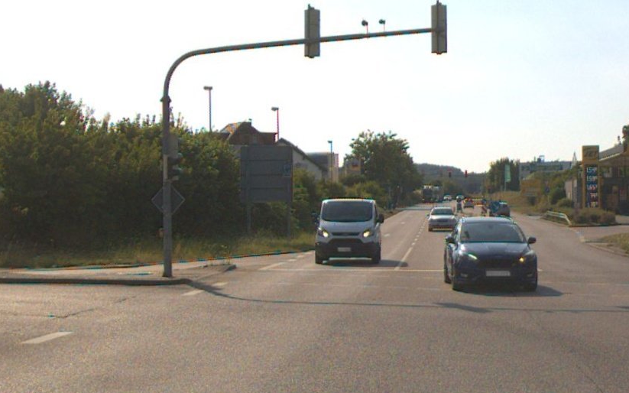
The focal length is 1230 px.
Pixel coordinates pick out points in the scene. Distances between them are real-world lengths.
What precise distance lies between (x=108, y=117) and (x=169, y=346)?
36724 millimetres

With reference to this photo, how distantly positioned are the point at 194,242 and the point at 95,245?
12.2ft

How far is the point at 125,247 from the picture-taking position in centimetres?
4609

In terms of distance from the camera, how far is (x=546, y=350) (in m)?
14.3

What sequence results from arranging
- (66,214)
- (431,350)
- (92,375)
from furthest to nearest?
(66,214) > (431,350) > (92,375)

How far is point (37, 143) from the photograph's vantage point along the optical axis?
4975 centimetres

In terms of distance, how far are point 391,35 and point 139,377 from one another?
1907 cm

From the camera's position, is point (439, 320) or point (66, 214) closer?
point (439, 320)

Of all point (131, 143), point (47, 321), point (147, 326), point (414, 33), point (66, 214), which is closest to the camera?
point (147, 326)

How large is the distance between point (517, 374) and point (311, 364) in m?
2.25

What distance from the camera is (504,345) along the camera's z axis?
1501 centimetres

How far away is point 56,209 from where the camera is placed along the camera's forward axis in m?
48.4

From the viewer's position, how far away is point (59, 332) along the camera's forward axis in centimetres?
1675

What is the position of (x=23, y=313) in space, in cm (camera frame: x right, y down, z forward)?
(-462, 179, 2043)

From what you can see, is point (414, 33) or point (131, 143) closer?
point (414, 33)

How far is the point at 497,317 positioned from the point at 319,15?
13.7 m

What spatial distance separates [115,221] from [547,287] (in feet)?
91.3

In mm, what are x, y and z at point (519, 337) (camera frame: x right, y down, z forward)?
(2677, 1763, 15974)

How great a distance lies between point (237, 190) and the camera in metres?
62.5

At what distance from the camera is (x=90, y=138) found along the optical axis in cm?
4932

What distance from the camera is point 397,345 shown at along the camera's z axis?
1481 cm

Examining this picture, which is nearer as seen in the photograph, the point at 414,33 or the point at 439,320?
the point at 439,320

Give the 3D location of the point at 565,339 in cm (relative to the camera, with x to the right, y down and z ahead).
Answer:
(324, 176, 1572)
